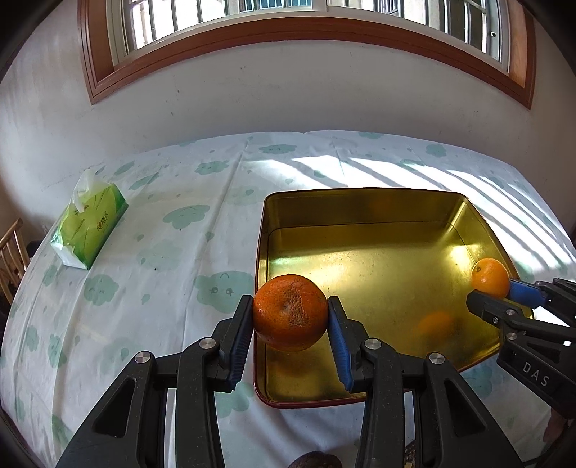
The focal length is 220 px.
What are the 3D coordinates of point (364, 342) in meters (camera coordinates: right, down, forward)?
(0.029, 0.039, 0.077)

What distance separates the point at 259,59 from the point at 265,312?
0.576 meters

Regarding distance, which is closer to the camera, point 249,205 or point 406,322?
point 406,322

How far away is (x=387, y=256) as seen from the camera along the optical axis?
0.687 feet

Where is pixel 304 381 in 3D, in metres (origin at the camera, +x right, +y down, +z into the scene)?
(0.011, 0.100, 0.139)

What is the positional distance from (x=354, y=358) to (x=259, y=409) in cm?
10.6

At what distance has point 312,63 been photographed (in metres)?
0.409

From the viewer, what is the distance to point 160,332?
0.544 feet

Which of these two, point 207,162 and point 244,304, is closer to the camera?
point 244,304

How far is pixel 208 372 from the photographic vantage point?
0.064 m

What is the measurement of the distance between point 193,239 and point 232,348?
194mm

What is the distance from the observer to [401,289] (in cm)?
18.4

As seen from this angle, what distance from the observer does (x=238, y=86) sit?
458 mm

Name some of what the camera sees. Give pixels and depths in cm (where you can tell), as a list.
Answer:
- gold tin (364, 205): 22.0 cm
- cloud-print tablecloth (162, 270): 21.2 cm
- wooden chair (13, 252)
- green tissue pack (90, 225)

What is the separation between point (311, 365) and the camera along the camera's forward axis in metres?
0.147

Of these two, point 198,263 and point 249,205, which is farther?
point 249,205

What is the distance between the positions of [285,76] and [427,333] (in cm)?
58.3

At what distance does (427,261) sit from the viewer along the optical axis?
20.2 centimetres
